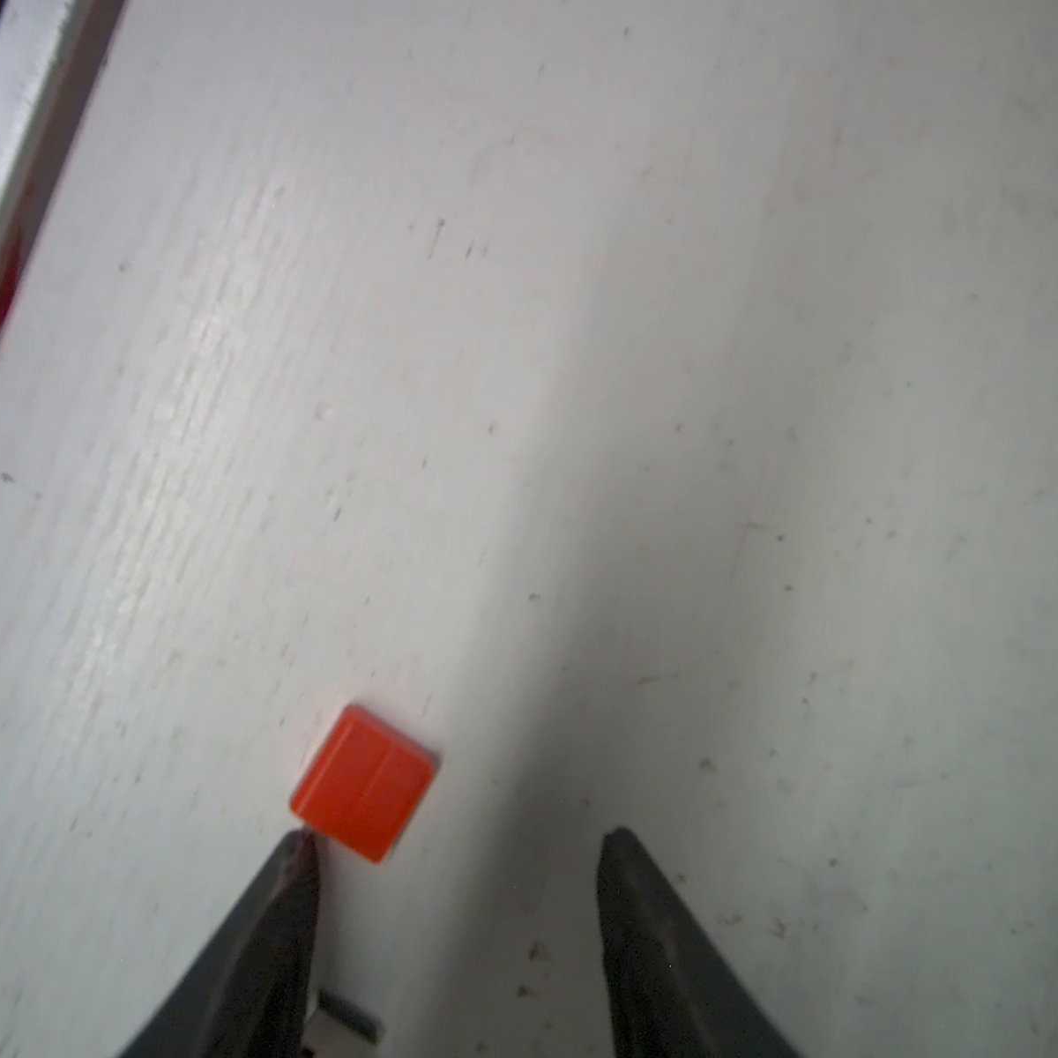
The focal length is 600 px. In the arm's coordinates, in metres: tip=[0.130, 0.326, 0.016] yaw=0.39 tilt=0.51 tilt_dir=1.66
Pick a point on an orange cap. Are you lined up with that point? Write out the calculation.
Orange cap: pixel (362, 782)
Going straight down, the gripper lands at: (458, 842)
Error right in the image ≈ -0.016 m
Error up in the image ≈ 0.013 m
Image right, in the arm's axes = (cos(yaw), sin(yaw)) = (cos(0.39), sin(0.39)) = (0.925, 0.380)
Image up, in the arm's axes = (-sin(yaw), cos(yaw)) = (-0.380, 0.925)
Move = error right * image right + error up * image up = -0.016 * (0.925, 0.380) + 0.013 * (-0.380, 0.925) = (-0.020, 0.006) m
Goal = tip + move = (0.130, 0.326) + (-0.020, 0.006) = (0.110, 0.332) m
Length of the move = sqrt((-0.020)^2 + 0.006^2) = 0.021 m
Lined up (within 0.02 m)? 0.021 >= 0.02, so no
